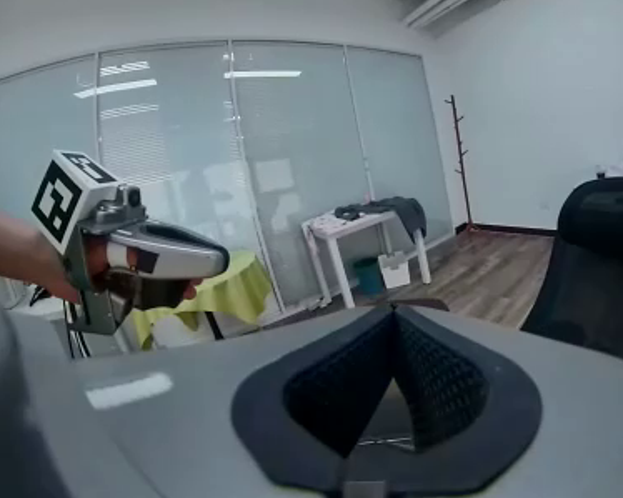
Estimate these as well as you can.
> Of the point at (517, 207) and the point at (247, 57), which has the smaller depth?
The point at (247, 57).
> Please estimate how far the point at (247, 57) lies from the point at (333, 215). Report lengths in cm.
156 centimeters.
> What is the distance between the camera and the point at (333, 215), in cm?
203 centimeters.
